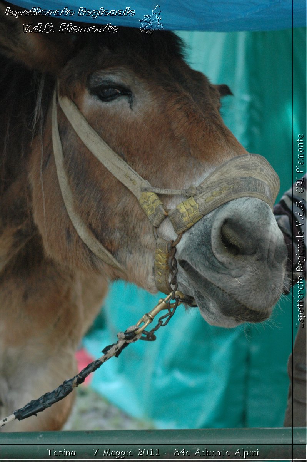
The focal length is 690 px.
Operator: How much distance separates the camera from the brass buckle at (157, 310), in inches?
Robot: 40.6 inches
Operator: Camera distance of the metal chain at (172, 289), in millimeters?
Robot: 1070 millimeters
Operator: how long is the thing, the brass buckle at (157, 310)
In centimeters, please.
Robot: 9.1 centimeters
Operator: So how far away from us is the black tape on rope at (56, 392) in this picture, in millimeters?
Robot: 983 millimeters
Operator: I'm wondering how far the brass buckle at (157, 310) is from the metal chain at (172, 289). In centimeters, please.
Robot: 5.2 centimeters
